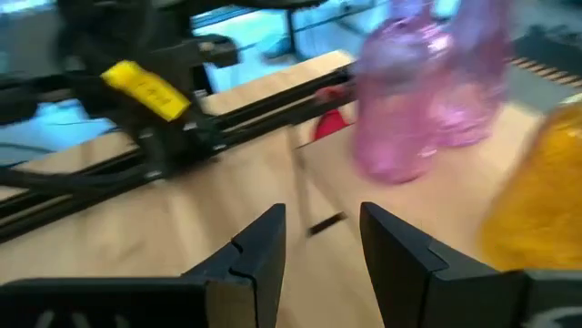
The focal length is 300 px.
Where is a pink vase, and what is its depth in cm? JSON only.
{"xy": [405, 48], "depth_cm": 16.9}
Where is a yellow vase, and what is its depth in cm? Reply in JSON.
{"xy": [532, 223], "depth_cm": 13.7}
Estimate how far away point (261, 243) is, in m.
0.07
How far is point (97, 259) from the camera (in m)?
0.38
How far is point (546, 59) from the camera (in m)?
2.07
